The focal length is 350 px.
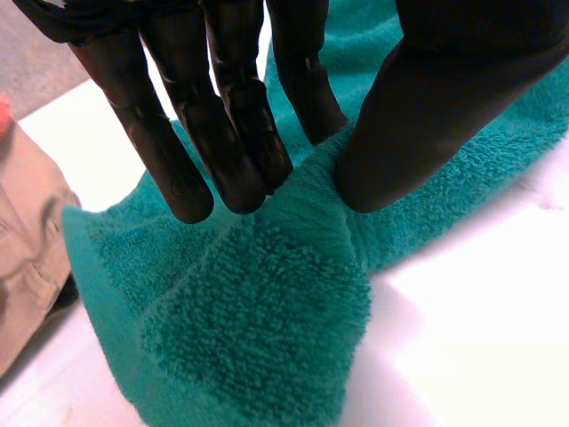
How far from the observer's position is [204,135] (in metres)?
0.11

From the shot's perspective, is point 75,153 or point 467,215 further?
point 75,153

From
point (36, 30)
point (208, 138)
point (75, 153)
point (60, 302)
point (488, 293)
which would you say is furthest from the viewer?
point (36, 30)

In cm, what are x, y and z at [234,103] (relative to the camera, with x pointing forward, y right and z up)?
(12.1, -1.8, 3.9)

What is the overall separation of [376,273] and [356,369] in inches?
1.71

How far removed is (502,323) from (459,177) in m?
0.06

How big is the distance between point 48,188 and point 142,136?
0.19 metres

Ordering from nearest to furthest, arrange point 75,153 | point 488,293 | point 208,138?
point 208,138 → point 488,293 → point 75,153

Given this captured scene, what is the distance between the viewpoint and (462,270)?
5.94 inches

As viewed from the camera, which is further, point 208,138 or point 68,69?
point 68,69

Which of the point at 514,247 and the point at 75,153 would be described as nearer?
the point at 514,247

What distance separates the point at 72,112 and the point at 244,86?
49.2cm

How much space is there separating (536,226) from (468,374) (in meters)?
0.07

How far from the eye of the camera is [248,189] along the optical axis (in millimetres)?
109

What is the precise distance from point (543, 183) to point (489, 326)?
0.264 feet

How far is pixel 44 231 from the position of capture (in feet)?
0.80

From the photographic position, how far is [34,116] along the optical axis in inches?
21.45

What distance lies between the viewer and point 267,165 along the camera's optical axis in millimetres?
116

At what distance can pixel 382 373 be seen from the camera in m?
0.13

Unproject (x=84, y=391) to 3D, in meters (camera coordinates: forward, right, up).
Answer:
(0.166, -0.096, -0.084)

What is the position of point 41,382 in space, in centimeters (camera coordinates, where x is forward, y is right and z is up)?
(17.8, -12.5, -8.5)

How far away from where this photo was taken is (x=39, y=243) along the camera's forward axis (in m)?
0.24

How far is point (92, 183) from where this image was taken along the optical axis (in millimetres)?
314
